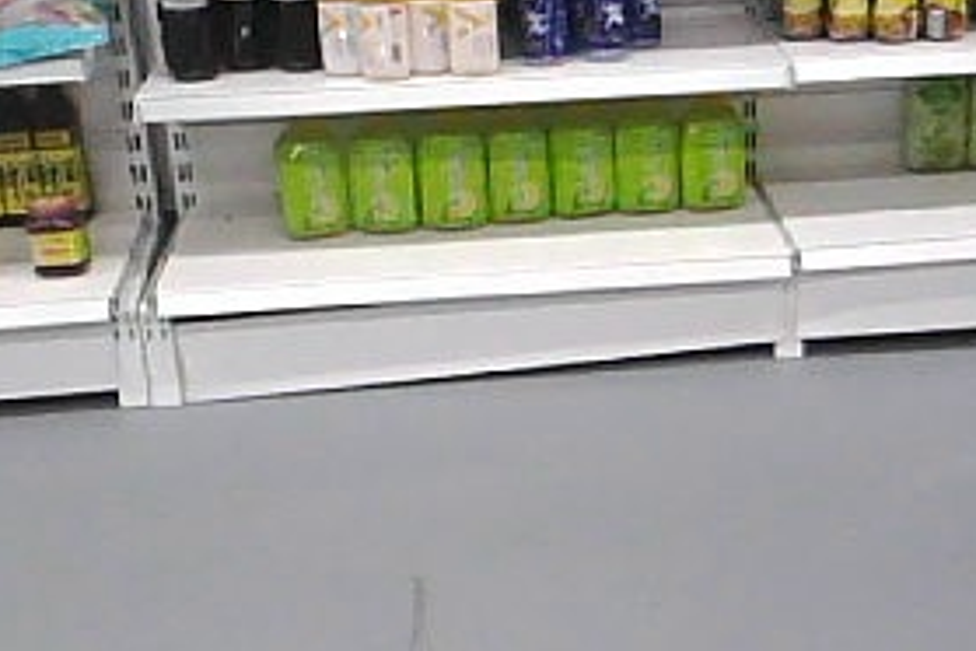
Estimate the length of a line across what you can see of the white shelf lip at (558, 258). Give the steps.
True span ≈ 87.8 cm
Edges: (165, 269), (787, 252)
Span in pixels = sqrt((787 - 165)^2 + (269 - 252)^2) = 622 px
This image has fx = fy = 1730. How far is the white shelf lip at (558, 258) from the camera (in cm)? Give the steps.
Distance from the camera = focal length * true span / span in pixels = 1730 * 87.8 / 622 = 244.2 cm
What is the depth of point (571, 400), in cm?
241.1
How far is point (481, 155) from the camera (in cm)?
250.4
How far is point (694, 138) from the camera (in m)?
2.537
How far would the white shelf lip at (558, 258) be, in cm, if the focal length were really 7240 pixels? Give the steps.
Distance from the camera = focal length * true span / span in pixels = 7240 * 87.8 / 622 = 1022.0 cm
